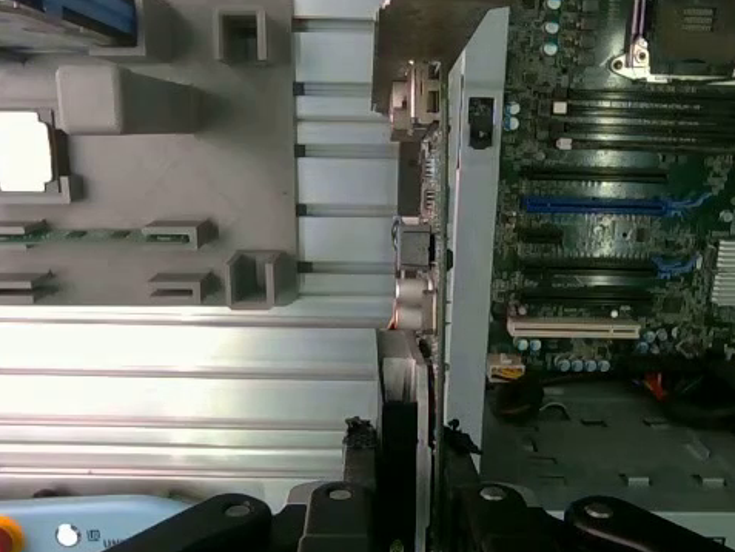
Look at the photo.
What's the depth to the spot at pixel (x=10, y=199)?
About 39.2 centimetres.

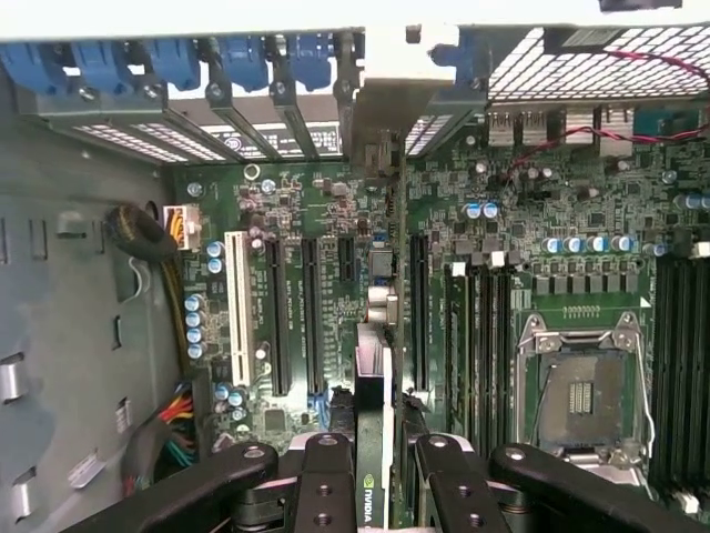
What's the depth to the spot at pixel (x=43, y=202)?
About 14.9 centimetres.

